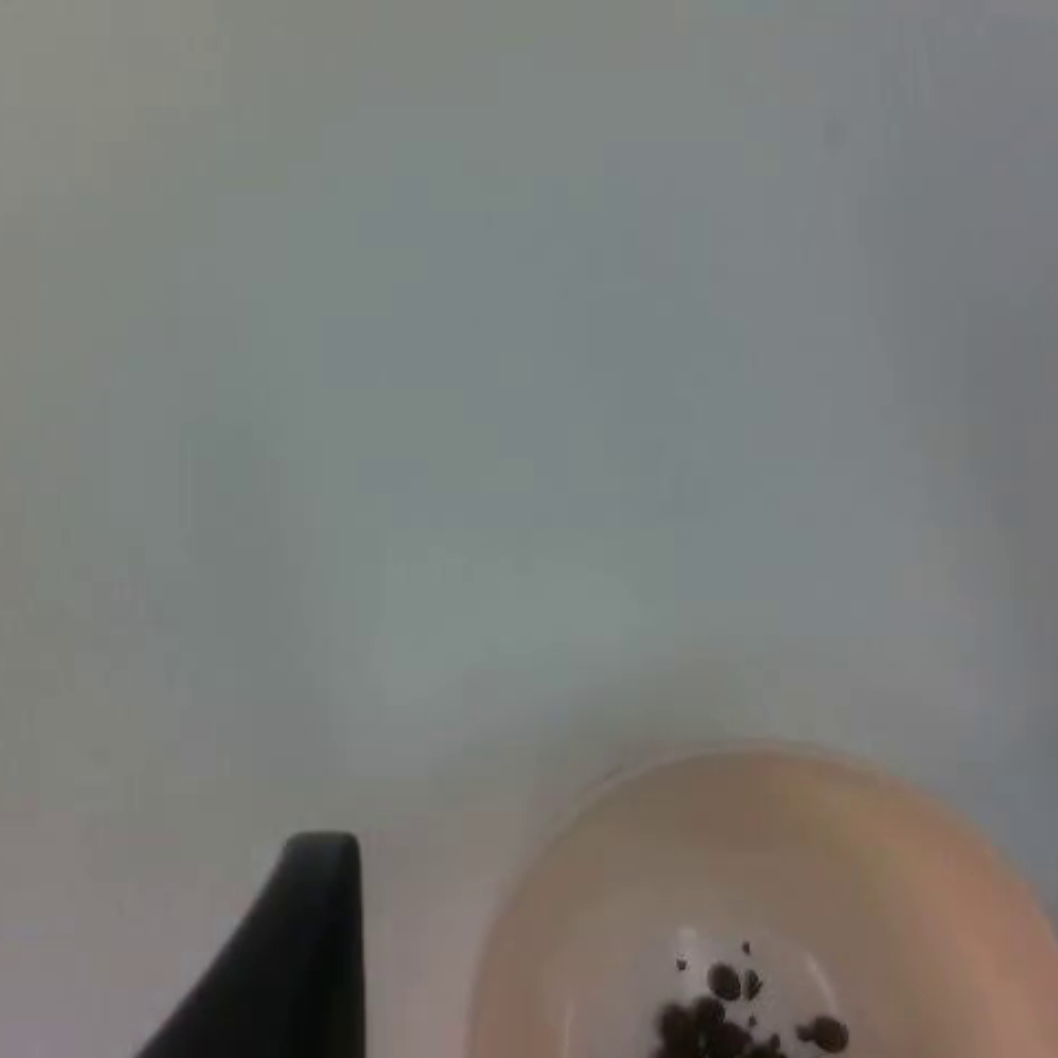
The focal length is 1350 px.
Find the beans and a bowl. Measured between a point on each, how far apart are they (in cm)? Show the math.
Beans: pixel (708, 1023), depth ≈ 36.4 cm
Bowl: pixel (787, 904), depth ≈ 36.9 cm
Gap in the image plane ≈ 3.8 cm
Depth gap = 36.9 − 36.4 = 0.5 cm
Straight-line distance = √(gap in the image plane² + depth gap²) = √(3.8² + 0.5²) = 3.8 cm
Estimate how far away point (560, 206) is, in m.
0.44
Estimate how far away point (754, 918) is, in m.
0.37
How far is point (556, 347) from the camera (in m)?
0.43
